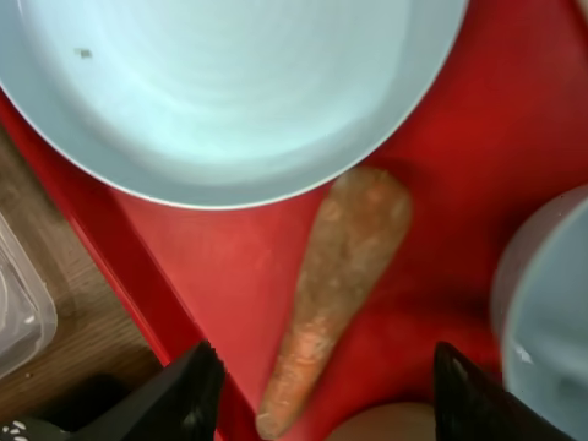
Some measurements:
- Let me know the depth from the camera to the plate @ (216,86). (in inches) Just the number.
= 6.6
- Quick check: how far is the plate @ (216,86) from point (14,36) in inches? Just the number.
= 3.2
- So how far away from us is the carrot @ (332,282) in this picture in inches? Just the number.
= 5.8
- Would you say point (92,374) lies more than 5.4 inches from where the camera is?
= yep
